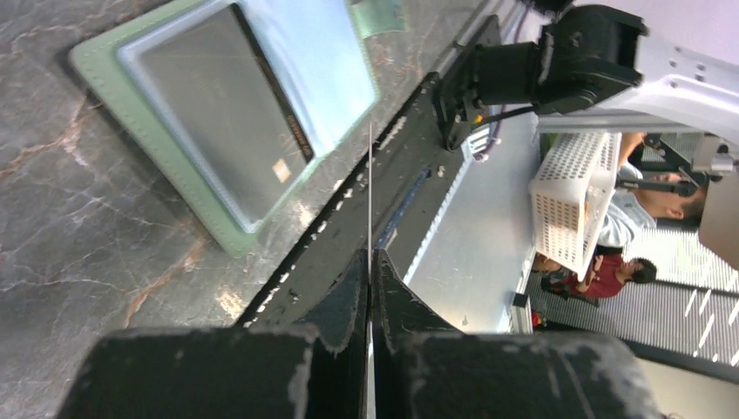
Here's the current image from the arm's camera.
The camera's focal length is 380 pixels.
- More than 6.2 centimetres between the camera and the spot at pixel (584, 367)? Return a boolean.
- false
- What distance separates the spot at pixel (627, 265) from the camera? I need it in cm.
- The camera's distance to the spot at pixel (627, 265) comes out to 316.4 centimetres.
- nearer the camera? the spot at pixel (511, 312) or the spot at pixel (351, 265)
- Looking at the spot at pixel (511, 312) and the spot at pixel (351, 265), what sits nearer the lens is the spot at pixel (351, 265).
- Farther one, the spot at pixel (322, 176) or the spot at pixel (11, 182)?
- Ranking the spot at pixel (322, 176) and the spot at pixel (11, 182) by depth, the farther comes out as the spot at pixel (322, 176).
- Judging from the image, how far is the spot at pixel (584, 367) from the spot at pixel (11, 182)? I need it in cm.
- The 3D distance between the spot at pixel (584, 367) and the spot at pixel (11, 182) comes to 15.8 centimetres.
